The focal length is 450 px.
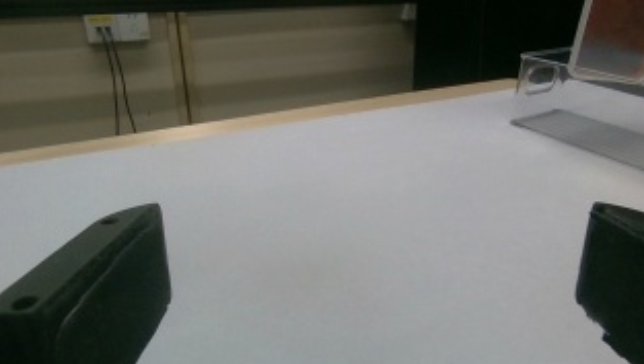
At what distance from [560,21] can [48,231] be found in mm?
1319

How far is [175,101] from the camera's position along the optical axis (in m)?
1.492

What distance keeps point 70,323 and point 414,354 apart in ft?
0.568

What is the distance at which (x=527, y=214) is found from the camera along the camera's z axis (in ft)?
1.034

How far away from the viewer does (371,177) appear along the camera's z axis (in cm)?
36.2

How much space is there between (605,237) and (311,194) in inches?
10.18

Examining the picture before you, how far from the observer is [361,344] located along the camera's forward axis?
20.8cm

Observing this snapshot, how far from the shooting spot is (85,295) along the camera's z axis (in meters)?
0.064

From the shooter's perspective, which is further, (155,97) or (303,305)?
(155,97)

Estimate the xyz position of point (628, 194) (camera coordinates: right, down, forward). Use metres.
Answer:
(0.240, 0.010, 0.345)

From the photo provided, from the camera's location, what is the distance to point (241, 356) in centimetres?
20.1

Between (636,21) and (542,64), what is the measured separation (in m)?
0.083

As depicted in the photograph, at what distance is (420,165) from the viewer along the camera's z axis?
1.265 feet

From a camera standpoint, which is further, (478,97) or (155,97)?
(155,97)

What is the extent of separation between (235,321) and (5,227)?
18.0 centimetres

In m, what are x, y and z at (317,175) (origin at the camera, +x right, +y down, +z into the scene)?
(-0.003, -0.005, 0.363)

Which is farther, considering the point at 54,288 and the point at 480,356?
the point at 480,356

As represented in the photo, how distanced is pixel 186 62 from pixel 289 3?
1.362ft

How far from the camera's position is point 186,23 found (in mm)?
1422

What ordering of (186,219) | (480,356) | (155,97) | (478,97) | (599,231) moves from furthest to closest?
(155,97)
(478,97)
(186,219)
(480,356)
(599,231)

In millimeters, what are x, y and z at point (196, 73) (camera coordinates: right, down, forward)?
(-418, -363, 1502)

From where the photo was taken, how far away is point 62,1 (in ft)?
3.835

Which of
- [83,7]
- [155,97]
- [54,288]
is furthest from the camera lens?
[155,97]
